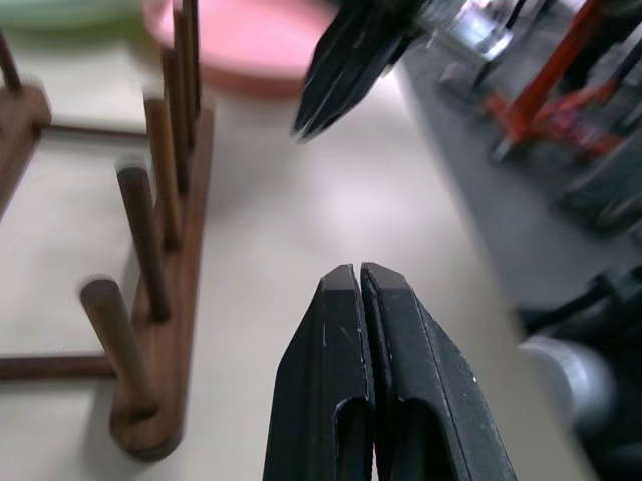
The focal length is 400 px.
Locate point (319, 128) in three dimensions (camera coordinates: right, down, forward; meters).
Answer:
(-0.001, -0.052, 0.179)

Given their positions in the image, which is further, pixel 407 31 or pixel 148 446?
pixel 407 31

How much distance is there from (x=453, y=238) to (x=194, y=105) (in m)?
0.179

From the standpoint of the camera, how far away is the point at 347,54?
17.1cm

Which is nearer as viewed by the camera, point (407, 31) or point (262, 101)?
point (407, 31)

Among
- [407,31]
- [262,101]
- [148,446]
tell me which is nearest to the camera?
[148,446]

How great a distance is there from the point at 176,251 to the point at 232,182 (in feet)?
0.236

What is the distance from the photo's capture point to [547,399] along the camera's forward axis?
19.9 cm

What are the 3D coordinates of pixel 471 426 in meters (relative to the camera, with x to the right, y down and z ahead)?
(0.022, 0.027, 0.058)

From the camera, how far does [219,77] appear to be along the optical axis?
301mm

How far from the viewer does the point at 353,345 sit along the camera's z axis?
67 millimetres

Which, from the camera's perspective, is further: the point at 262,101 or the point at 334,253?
the point at 262,101

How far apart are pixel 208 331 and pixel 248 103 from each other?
188 mm

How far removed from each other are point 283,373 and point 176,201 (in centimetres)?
12.6

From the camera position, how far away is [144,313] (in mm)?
165

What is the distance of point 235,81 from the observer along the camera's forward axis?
0.303 meters

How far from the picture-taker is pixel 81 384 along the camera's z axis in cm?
15.7

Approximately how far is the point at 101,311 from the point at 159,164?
7.4cm

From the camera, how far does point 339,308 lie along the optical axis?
75 millimetres

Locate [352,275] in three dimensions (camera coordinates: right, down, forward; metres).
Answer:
(0.007, 0.007, 0.090)

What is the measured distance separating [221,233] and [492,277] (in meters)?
0.164

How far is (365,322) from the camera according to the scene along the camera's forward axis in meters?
0.076

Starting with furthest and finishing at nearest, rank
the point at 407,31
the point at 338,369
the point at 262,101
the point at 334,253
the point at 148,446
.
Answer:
the point at 262,101, the point at 334,253, the point at 407,31, the point at 148,446, the point at 338,369
